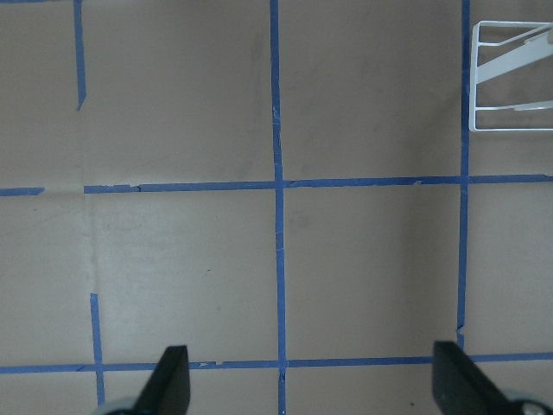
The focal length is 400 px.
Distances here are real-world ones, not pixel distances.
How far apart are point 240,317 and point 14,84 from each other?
41.2 cm

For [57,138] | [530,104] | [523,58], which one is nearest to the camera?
[523,58]

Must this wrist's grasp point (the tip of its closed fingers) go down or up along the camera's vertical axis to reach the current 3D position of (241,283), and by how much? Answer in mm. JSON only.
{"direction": "down", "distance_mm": 42}

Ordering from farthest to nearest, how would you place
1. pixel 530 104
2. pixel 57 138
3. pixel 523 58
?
1. pixel 57 138
2. pixel 530 104
3. pixel 523 58

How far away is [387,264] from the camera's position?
52.5 centimetres

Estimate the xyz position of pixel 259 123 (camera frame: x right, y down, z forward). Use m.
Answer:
(-0.024, -0.106, 0.506)

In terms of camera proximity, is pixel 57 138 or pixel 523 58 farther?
pixel 57 138

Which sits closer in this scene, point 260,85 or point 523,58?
point 523,58

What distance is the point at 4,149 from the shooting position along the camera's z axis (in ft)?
1.670

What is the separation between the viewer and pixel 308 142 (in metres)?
0.508

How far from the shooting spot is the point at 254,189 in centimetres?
51.4

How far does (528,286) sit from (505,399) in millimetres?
495

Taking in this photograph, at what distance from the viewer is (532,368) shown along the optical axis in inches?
21.22

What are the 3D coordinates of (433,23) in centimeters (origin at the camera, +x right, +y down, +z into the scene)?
(19.0, -22.6, 49.3)

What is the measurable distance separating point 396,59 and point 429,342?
370 mm

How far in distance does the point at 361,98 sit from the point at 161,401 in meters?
0.456

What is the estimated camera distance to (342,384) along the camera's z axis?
0.541 meters

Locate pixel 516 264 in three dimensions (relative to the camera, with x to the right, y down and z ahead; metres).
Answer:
(0.311, 0.075, 0.524)

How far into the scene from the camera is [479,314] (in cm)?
53.1

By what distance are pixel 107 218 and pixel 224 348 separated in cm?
23.0

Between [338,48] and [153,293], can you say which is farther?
[153,293]

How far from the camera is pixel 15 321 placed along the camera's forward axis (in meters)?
0.532

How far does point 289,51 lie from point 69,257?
0.385 metres

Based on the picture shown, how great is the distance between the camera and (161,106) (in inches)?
19.83

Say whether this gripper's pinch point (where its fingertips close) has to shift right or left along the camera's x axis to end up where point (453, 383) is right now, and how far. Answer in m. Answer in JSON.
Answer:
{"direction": "right", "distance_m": 0.044}

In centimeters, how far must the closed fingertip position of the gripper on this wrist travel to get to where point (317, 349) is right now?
40.1

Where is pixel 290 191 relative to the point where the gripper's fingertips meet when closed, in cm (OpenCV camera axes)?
(0.4, -7.8, 35.5)
